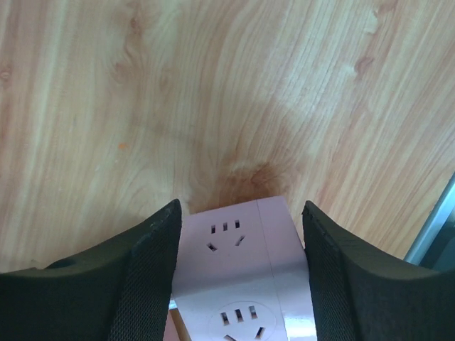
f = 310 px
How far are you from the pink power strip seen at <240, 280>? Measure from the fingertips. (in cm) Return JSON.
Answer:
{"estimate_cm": 3.8}
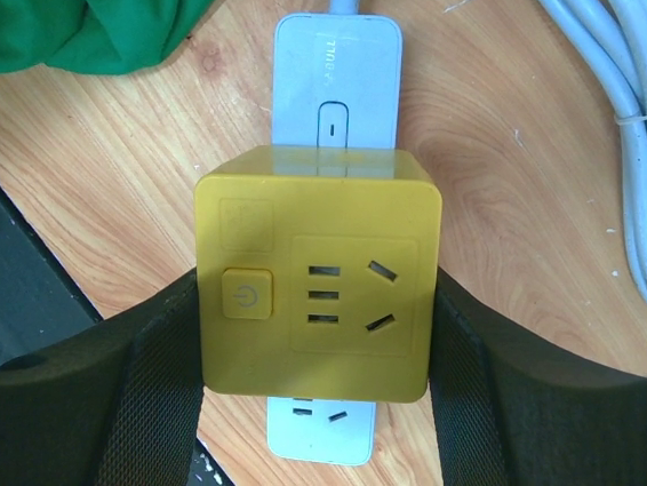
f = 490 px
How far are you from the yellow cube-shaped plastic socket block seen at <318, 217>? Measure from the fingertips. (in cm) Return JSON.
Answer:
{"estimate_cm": 4.0}
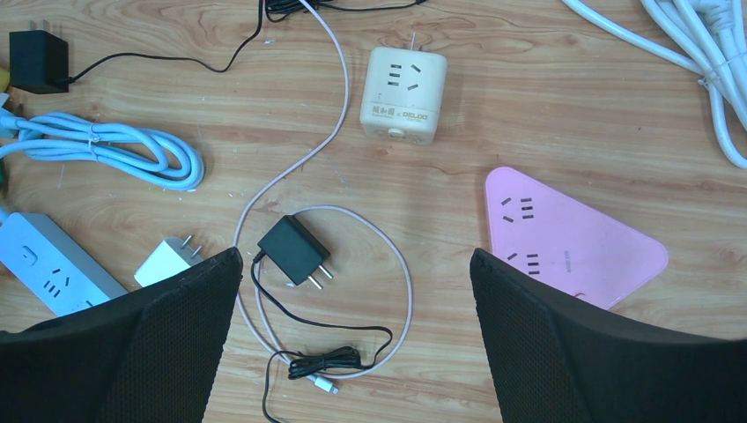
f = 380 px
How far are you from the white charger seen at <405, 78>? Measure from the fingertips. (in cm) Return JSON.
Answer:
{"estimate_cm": 16.8}
